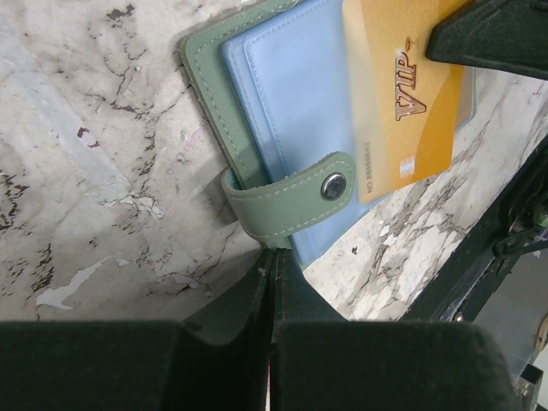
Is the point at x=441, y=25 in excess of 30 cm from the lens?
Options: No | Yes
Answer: No
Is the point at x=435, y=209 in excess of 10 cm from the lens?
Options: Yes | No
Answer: Yes
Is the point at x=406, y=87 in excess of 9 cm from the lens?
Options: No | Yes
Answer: Yes
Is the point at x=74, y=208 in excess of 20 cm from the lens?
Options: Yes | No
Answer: No
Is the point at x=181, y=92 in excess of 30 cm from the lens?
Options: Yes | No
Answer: No
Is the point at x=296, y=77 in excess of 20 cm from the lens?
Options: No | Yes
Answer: No
